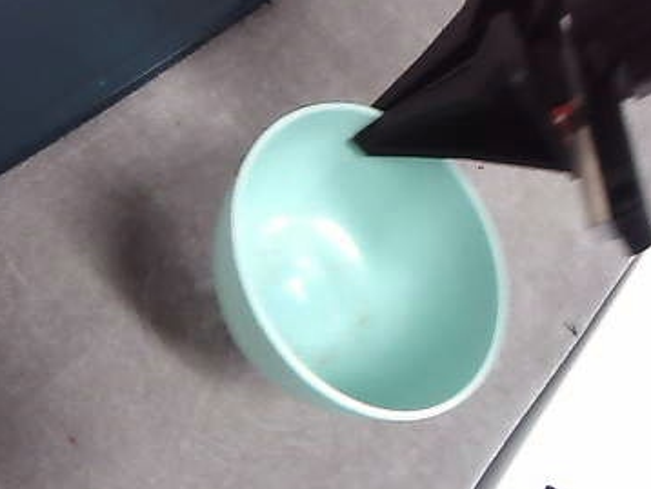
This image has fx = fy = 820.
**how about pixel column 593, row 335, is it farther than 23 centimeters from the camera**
yep

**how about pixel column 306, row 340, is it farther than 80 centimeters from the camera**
nope

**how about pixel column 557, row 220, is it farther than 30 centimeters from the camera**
yep

